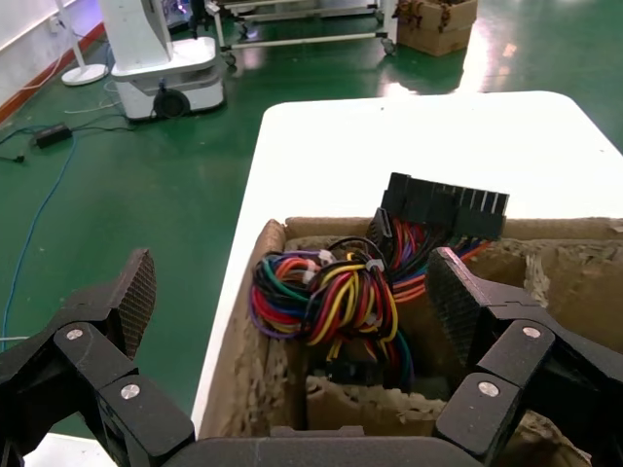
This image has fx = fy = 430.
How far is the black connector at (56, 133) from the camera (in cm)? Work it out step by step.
True size ≈ 20.8 cm
Edges: (34, 141), (69, 129)
Size in pixels = sqrt((69 - 34)^2 + (141 - 129)^2) = 37 px
Distance = focal length * true size / size in pixels = 430 * 20.8 / 37 = 241.7 cm
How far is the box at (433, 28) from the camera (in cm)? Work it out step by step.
True size ≈ 44.5 cm
Edges: (398, 28), (471, 28)
Size in pixels = 471 - 398 = 73 px
Distance = focal length * true size / size in pixels = 430 * 44.5 / 73 = 262.1 cm
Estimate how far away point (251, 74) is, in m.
2.831
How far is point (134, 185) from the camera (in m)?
2.087
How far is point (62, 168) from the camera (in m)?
2.281
